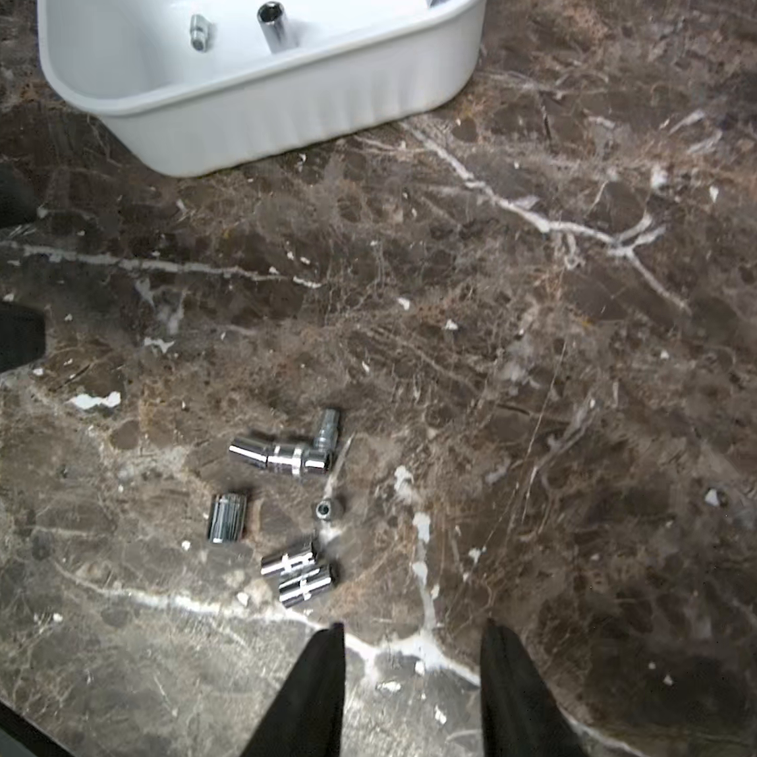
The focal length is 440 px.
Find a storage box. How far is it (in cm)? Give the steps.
Position in the image: (259, 120)
Opposite edges: (46, 81), (468, 81)
Span in pixels = 468 - 46 = 422 px
True span ≈ 22.5 cm
Distance from the camera = focal length · true span / span in pixels = 440 · 22.5 / 422 = 23.5 cm
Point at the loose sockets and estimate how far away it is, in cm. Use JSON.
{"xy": [291, 460], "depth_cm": 21.9}
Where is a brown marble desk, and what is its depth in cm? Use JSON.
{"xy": [672, 394], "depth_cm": 22.4}
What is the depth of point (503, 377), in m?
0.233
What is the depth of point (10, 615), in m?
0.225
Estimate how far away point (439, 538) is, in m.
0.216
